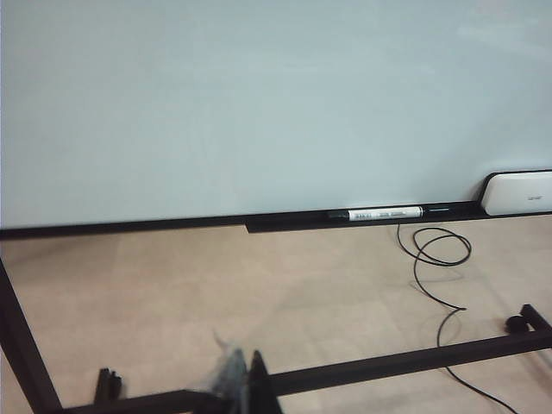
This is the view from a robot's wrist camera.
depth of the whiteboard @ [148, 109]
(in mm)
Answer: About 417 mm
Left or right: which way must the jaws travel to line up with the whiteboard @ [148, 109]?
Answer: Left
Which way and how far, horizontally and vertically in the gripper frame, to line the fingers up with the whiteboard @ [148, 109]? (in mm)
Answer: 137 mm to the left and 32 mm down
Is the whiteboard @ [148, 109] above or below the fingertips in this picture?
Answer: Above
